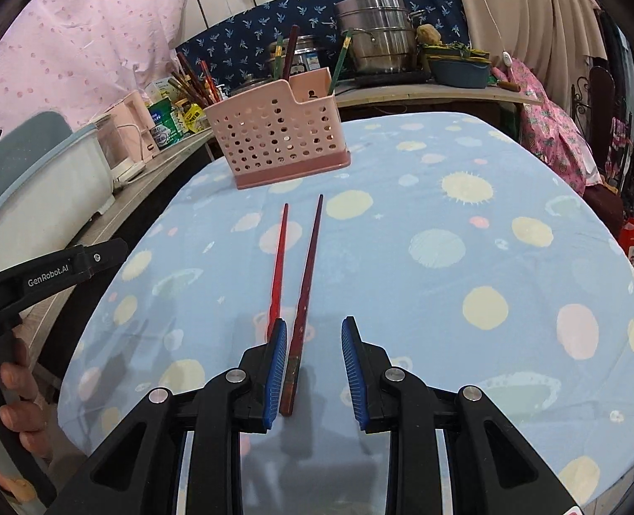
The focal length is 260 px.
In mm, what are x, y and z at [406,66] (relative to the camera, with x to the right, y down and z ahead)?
(320, -678, 694)

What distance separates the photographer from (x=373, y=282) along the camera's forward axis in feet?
0.634

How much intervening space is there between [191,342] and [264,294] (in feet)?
0.255

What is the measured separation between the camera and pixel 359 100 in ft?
1.987

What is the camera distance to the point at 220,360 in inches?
6.92

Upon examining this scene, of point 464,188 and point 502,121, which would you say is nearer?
point 464,188

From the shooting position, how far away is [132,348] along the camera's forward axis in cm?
20.4

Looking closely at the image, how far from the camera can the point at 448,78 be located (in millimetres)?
615

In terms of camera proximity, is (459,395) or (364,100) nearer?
(459,395)

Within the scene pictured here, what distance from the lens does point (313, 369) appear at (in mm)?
154

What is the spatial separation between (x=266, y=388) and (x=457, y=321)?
0.435 ft

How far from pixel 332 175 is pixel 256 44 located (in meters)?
1.125

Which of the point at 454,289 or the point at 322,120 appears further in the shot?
the point at 322,120

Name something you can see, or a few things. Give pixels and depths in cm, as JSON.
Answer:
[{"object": "counter", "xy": [457, 274], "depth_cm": 17.5}]

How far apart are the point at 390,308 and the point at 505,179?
0.231m

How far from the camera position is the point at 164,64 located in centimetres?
84.2

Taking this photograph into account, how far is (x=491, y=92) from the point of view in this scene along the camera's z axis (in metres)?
0.550

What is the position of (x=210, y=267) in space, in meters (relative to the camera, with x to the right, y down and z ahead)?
(-0.115, 0.011, 0.263)
